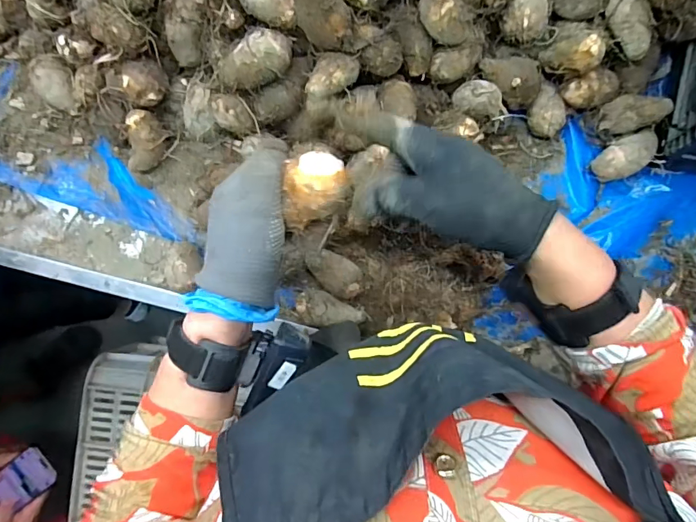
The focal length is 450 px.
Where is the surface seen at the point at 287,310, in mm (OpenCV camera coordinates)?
(-67, 55, 502)

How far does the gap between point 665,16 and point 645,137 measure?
0.11m

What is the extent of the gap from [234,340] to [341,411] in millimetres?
102

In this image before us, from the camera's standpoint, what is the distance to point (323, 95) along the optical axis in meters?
0.40

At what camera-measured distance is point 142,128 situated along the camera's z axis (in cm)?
48.3

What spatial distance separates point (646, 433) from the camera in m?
0.30

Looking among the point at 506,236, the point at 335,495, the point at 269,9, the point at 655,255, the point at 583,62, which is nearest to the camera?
the point at 335,495

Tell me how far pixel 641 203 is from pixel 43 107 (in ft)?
2.30

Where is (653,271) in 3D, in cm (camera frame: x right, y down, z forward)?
(33.4, 1.1, 48.5)

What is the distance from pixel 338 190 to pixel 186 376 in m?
0.17

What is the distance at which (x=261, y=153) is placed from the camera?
1.010 ft

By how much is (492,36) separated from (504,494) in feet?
1.44

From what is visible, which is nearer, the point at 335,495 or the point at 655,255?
the point at 335,495

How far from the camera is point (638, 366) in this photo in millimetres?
287

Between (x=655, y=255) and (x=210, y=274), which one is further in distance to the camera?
(x=655, y=255)

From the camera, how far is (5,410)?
1212mm

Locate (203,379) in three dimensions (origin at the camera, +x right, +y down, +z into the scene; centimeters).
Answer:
(-9.9, 8.1, 31.1)

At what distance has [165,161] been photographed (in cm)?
51.2

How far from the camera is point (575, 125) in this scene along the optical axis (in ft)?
1.61

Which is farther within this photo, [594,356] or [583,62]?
[583,62]

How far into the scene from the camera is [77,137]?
0.53 m

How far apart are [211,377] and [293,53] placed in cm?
29.9

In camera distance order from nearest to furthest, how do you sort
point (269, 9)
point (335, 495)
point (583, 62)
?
point (335, 495), point (269, 9), point (583, 62)
